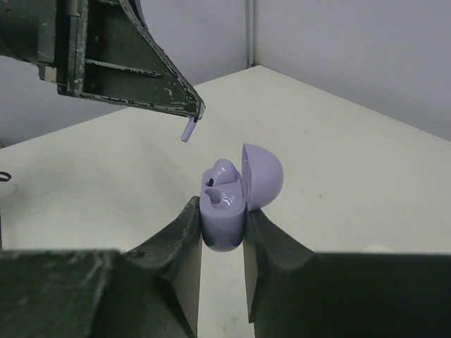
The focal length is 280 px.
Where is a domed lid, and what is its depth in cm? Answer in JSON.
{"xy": [262, 170], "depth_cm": 11.5}
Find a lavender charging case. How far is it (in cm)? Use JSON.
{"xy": [224, 202], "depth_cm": 12.2}
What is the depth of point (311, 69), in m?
0.72
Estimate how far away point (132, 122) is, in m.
0.61
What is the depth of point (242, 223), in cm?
11.9
